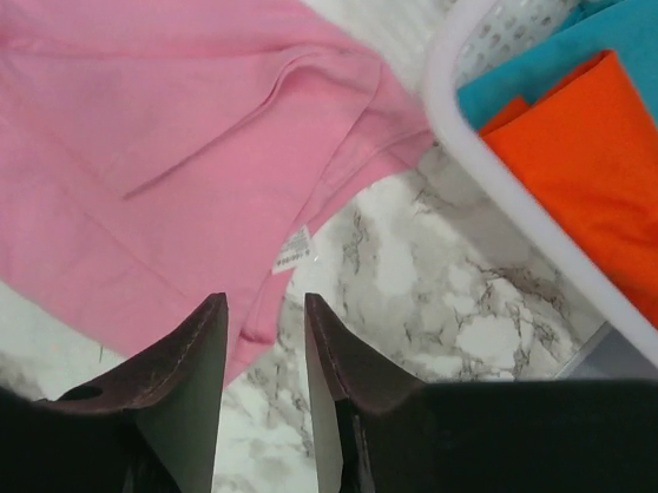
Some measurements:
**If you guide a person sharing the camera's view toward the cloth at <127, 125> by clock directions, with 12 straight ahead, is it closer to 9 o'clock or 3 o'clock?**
9 o'clock

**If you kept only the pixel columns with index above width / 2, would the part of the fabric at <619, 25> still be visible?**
Yes

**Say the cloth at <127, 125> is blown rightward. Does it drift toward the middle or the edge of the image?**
The middle

